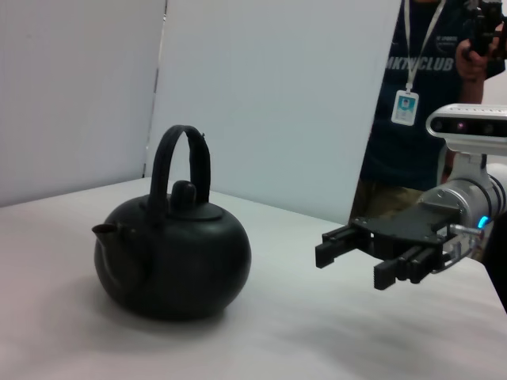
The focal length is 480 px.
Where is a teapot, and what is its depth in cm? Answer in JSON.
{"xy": [173, 255], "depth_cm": 36.4}
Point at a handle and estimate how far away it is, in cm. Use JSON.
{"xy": [200, 152], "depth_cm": 43.1}
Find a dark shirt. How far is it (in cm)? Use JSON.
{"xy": [402, 154], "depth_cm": 137.8}
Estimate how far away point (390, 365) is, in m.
0.393
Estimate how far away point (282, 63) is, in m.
0.831
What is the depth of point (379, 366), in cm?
38.8
